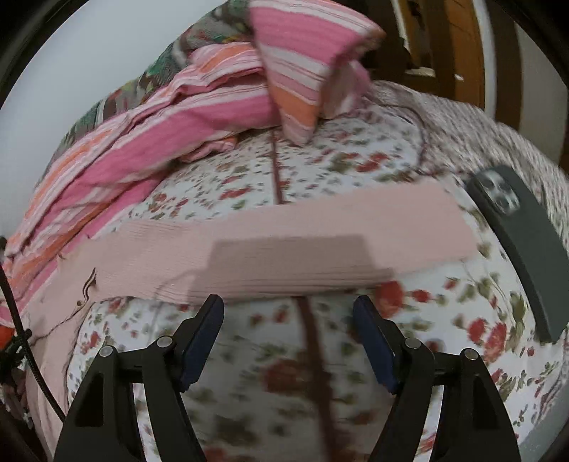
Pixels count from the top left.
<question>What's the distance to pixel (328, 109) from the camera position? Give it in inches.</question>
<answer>Its depth is about 12.2 in.</answer>
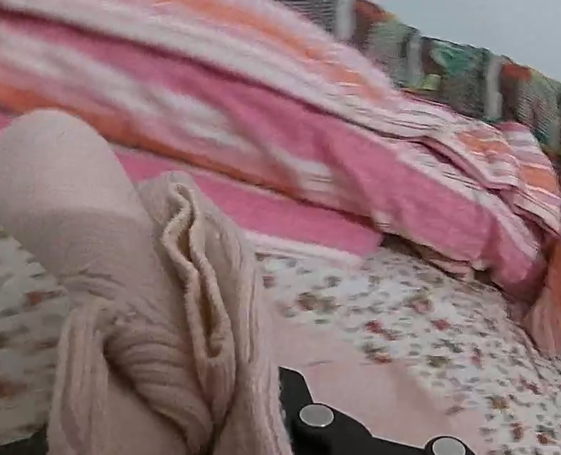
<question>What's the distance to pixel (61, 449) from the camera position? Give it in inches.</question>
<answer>Its depth is about 2.4 in.</answer>
